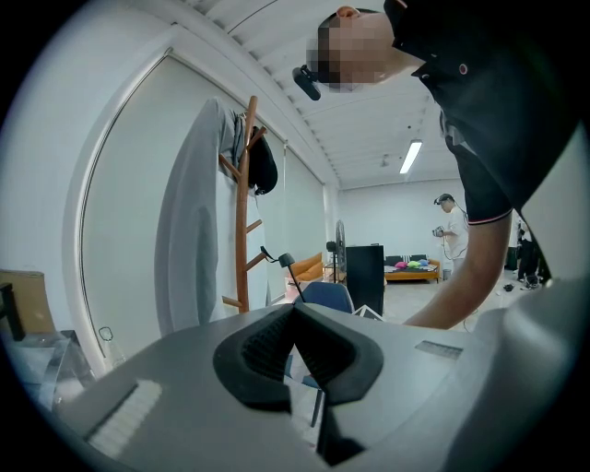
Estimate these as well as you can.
### Estimate depth: point <264, 217>. No need to be exact.
5ft

